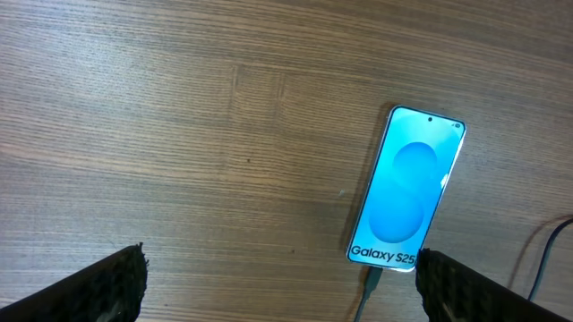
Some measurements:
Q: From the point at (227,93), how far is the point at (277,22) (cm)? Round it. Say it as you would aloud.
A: seven centimetres
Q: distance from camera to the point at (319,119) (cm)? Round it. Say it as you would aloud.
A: twenty-four centimetres
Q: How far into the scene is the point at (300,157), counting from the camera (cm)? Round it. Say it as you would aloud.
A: twenty-four centimetres
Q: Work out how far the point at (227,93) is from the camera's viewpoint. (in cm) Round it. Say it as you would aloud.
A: twenty-three centimetres
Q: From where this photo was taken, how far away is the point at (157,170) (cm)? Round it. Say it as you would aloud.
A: twenty-three centimetres
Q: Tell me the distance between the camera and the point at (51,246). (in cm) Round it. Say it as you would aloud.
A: twenty-four centimetres
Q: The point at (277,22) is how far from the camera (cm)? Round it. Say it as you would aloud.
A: twenty-two centimetres
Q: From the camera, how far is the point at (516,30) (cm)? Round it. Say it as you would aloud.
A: twenty-four centimetres
